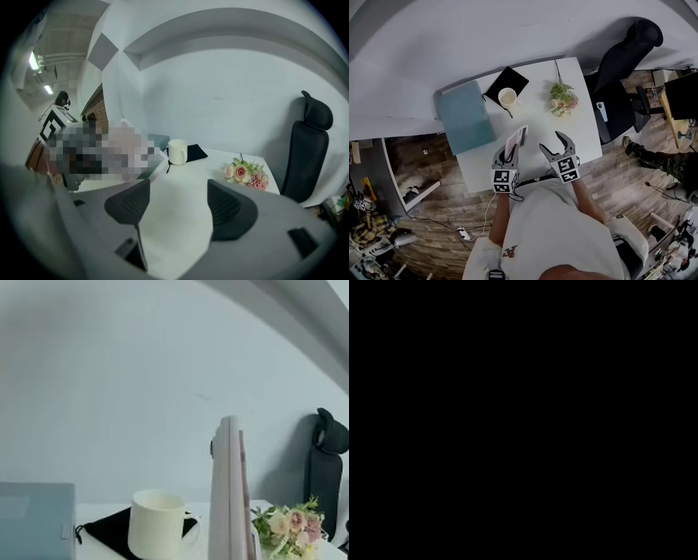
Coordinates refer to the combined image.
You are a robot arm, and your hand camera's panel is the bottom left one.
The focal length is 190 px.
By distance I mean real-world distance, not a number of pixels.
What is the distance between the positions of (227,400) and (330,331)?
0.574 metres

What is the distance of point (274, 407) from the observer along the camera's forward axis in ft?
2.033

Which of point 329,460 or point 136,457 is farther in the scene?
point 329,460

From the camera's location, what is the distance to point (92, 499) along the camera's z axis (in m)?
0.453

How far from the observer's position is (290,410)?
0.649 metres

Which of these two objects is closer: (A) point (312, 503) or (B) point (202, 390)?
(A) point (312, 503)

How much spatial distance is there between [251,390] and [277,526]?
0.424m

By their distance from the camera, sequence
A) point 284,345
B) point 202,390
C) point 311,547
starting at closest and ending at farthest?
point 311,547
point 202,390
point 284,345

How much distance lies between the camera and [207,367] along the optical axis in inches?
20.72

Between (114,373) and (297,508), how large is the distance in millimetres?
477

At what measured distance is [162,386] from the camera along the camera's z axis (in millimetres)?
495

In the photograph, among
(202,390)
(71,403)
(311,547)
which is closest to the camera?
(311,547)

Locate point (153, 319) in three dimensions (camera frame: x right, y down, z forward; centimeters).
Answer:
(-5.5, -23.7, 46.9)

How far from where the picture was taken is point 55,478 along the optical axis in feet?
1.396

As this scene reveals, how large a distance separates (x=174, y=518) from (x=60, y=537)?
153 mm

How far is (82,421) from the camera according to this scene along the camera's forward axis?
441mm

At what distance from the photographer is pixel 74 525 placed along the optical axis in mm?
302

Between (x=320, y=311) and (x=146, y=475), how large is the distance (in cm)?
79.5

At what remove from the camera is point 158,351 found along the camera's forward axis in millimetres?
481

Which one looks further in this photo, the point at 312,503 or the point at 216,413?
the point at 216,413

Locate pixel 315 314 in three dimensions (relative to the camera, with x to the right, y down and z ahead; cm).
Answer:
(48.2, -43.6, 59.9)

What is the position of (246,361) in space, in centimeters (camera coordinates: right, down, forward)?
(20.2, -18.4, 56.2)

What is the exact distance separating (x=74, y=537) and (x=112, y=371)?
33.8 cm
